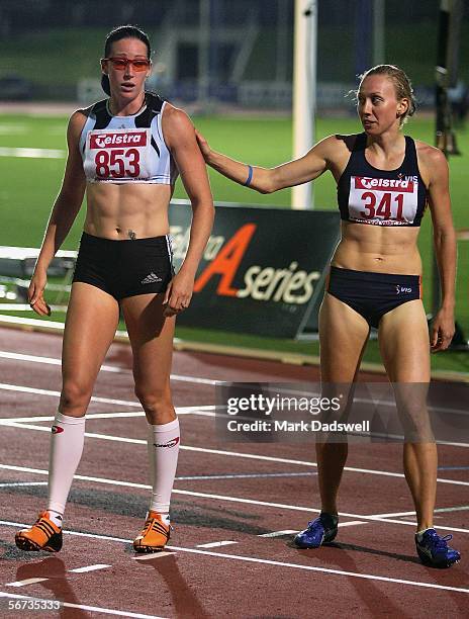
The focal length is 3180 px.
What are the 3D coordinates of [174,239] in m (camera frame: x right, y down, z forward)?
(-0.60, -0.70, 31.48)

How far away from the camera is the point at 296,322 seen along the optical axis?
2964 centimetres

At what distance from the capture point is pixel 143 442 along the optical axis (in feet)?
69.2

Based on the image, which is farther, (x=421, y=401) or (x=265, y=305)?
(x=265, y=305)

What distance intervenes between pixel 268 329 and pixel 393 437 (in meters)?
8.01

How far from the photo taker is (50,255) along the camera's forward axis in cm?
1524

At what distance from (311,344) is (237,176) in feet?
46.4

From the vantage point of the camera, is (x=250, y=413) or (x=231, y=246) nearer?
(x=250, y=413)

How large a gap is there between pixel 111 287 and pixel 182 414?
8297 millimetres

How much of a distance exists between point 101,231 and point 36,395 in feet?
31.8

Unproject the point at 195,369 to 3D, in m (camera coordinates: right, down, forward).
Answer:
(-0.33, 0.51, 26.89)

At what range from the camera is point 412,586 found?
1403 cm

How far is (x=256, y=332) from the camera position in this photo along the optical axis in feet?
98.2

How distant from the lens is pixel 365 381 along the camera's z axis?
25.9 metres

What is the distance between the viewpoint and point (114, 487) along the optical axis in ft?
59.3

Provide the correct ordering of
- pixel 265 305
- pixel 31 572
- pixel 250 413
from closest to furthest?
pixel 31 572
pixel 250 413
pixel 265 305

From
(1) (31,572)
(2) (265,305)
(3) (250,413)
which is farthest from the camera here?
(2) (265,305)

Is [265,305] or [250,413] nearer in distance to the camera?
[250,413]

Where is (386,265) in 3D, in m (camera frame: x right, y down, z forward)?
(0.72, -0.21, 14.97)

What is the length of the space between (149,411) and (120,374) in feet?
37.0

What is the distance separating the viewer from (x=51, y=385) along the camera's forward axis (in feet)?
82.9

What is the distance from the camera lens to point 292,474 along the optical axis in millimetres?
19234

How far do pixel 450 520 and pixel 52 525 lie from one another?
2.99 m
